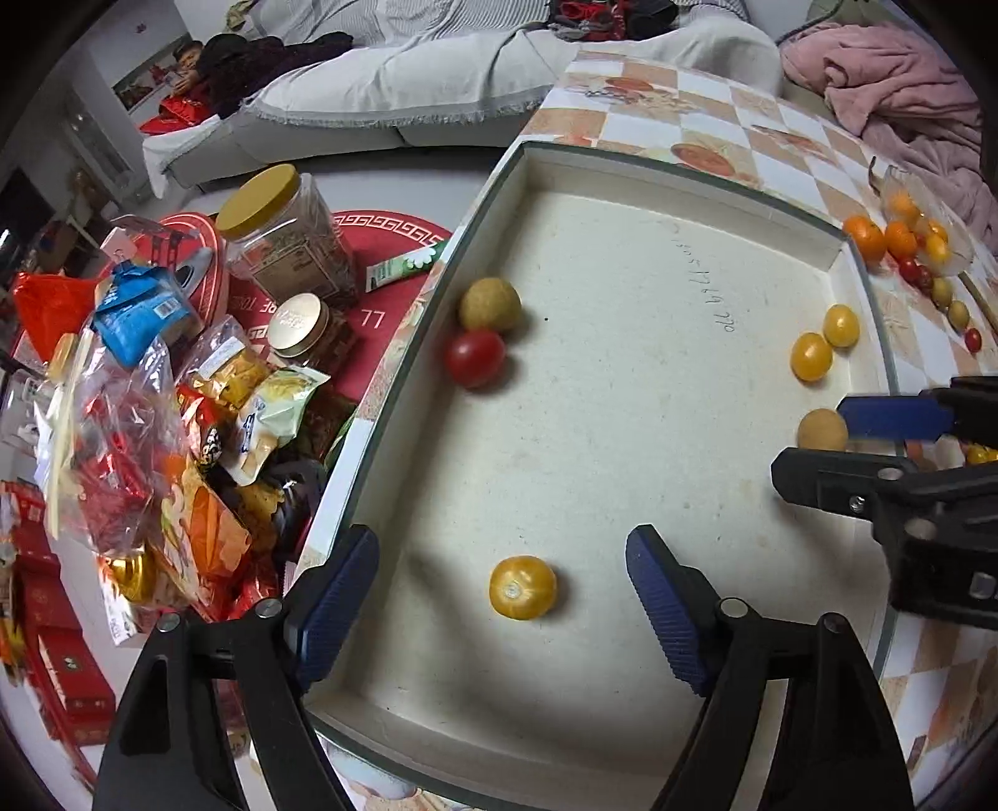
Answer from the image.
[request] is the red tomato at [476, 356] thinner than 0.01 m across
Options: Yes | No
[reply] No
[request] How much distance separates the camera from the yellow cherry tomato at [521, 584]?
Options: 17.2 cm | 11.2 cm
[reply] 11.2 cm
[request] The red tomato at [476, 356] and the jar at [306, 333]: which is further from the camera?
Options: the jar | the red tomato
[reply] the jar
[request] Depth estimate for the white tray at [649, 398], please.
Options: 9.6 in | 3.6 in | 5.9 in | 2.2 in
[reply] 5.9 in
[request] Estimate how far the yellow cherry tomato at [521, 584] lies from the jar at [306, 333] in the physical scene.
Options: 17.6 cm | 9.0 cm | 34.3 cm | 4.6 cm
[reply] 34.3 cm
